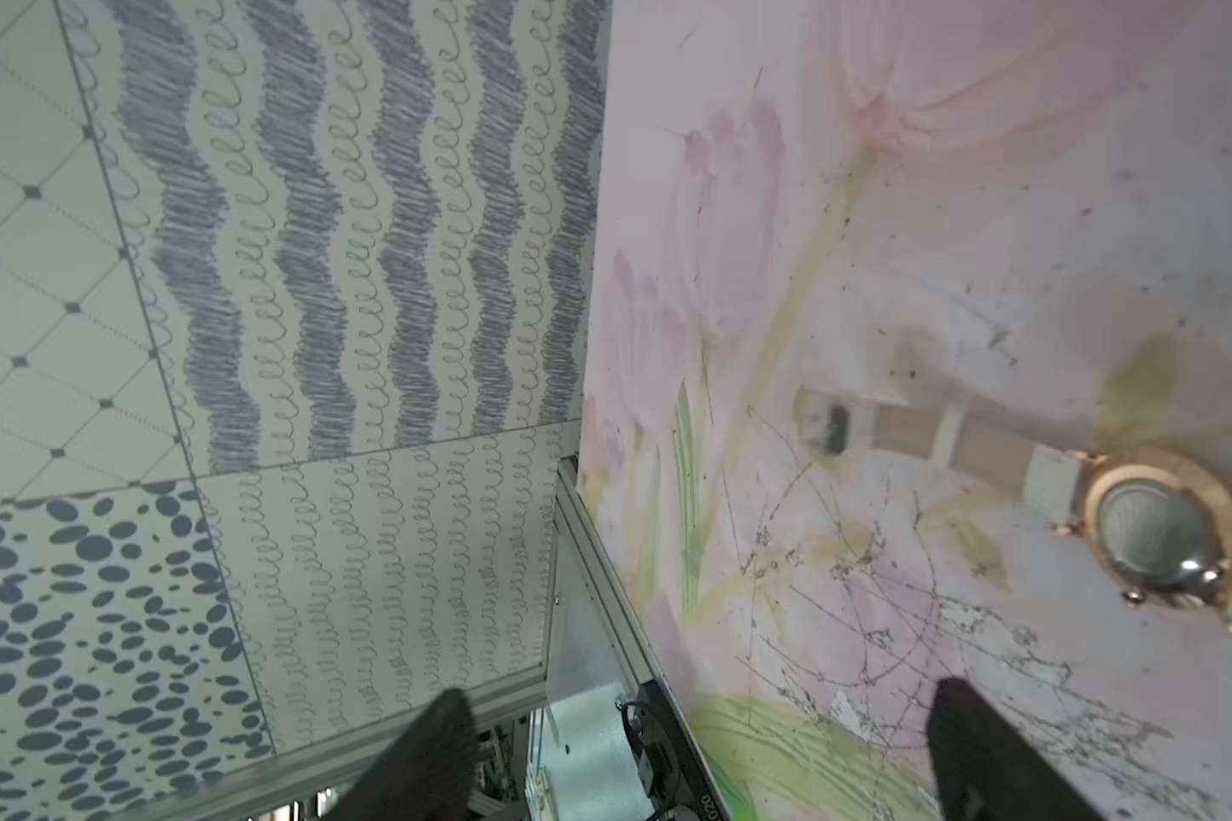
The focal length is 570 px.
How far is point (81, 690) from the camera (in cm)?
42.7
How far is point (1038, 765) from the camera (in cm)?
7.4
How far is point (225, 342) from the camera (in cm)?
36.2
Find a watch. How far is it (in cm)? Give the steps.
Location: (1160, 519)
Endpoints: (1139, 604), (1203, 466)
Size in the image = √((1203 - 1139)² + (604 - 466)²) = 152 px
True size ≈ 3.3 cm
Depth = focal length · true size / size in the image = 570 · 3.3 / 152 = 12.4 cm
